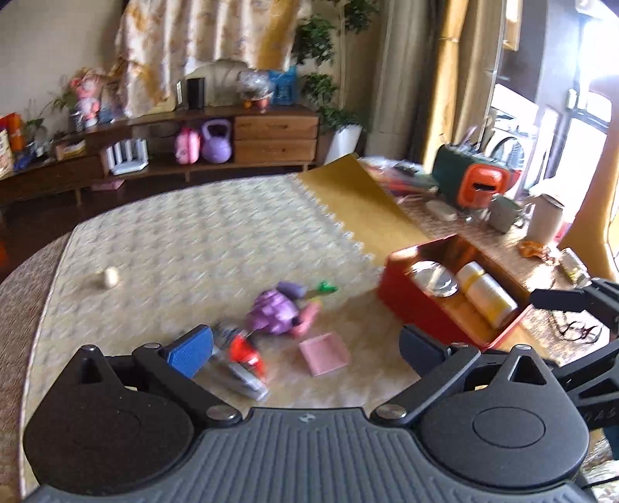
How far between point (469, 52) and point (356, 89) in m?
0.815

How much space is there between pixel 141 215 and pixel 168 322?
297 mm

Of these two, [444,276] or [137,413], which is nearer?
[137,413]

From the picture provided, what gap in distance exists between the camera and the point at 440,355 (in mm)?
94

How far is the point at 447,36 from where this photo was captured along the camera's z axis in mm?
1153

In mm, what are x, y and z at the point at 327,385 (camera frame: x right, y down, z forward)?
(22, 135, 284)

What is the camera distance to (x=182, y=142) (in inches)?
58.51

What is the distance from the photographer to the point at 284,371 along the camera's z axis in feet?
0.961

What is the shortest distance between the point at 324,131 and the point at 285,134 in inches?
9.85

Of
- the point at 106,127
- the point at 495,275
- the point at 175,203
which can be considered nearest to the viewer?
the point at 495,275

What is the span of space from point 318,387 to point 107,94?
2072 millimetres

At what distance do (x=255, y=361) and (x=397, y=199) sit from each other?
545 millimetres

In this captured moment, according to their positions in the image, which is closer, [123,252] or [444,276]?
[444,276]

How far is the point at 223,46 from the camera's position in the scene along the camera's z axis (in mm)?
1350

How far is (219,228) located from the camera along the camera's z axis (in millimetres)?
501

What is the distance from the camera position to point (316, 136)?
5.481 ft

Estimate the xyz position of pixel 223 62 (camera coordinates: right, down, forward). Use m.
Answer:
(-0.540, -1.262, 1.515)

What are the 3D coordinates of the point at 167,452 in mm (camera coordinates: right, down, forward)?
(-27, 38, 42)

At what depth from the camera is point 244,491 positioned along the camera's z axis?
0.037 metres

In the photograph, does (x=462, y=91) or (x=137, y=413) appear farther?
(x=462, y=91)

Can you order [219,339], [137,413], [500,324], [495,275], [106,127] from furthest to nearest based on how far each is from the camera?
1. [106,127]
2. [495,275]
3. [500,324]
4. [219,339]
5. [137,413]

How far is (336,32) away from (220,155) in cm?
108.0

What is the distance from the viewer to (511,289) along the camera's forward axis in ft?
1.194
